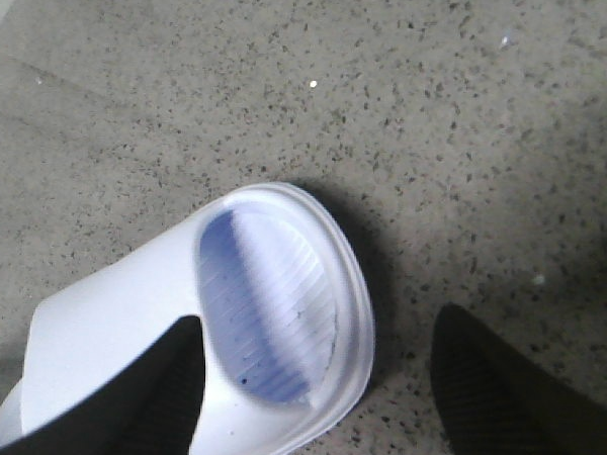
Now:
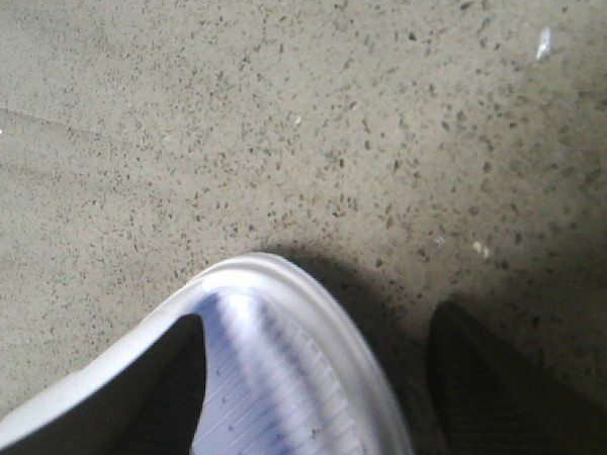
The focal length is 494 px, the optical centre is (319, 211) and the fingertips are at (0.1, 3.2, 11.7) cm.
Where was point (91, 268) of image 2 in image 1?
[116, 201]
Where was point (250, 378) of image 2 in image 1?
[250, 271]
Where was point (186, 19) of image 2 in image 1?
out of view
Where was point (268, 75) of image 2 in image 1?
[292, 47]
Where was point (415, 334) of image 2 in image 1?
[386, 249]
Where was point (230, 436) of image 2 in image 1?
[226, 304]
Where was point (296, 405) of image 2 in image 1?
[287, 295]
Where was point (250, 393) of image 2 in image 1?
[248, 282]
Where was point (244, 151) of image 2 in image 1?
[264, 107]
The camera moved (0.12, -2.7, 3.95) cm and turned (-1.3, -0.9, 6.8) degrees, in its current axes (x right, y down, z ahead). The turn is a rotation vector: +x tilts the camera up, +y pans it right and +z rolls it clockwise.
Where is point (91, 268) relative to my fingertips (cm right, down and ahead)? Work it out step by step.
Match in image 1: (116, 201)
Lens distortion: small
Without the rotation = (116, 201) rotated by (1.3, 0.9, -6.8) degrees = (125, 213)
Parallax in y = 213 − 268 = -55 px
Pixels from centre = 213 − 211 = 2 px
Depth = (focal length × move down − pixels from centre × move ahead) / parallax = (494 × (-2.7) − 2 × 3.95) / (-55) = (-1333.8 − 7.9) / (-55) = -1341.7 / (-55) = 24.4 cm
Right of the camera = (x − centre x) × depth / focal length = (91 − 319) × 24.4 / 494 = -11.3 cm
Down from the camera = (y − centre y) × depth / focal length = (268 − 211) × 24.4 / 494 = 2.8 cm
From the fingertips = (right, down, depth) − fingertips = (-11.3, 2.8, 24.4) − (0.1, 3.2, 11.7) = (-11.4, -0.4, 12.7) cm
Between the fingers? no
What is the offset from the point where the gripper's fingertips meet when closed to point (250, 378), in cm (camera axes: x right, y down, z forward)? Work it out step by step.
Match in image 1: (250, 271)
Lens distortion: small
Without the rotation = (250, 271) rotated by (1.3, 0.9, -6.8) degrees = (265, 267)
Parallax in y = 267 − 378 = -111 px
Pixels from centre = 267 − 211 = 56 px
Depth = (focal length × move down − pixels from centre × move ahead) / parallax = (494 × (-2.7) − 56 × 3.95) / (-111) = (-1333.8 − 221.2) / (-111) = -1555 / (-111) = 14.0 cm
Right of the camera = (x − centre x) × depth / focal length = (250 − 319) × 14.0 / 494 = -2.0 cm
Down from the camera = (y − centre y) × depth / focal length = (378 − 211) × 14.0 / 494 = 4.7 cm
From the fingertips = (right, down, depth) − fingertips = (-2.0, 4.7, 14.0) − (0.1, 3.2, 11.7) = (-2.1, 1.5, 2.3) cm
Between the fingers? no
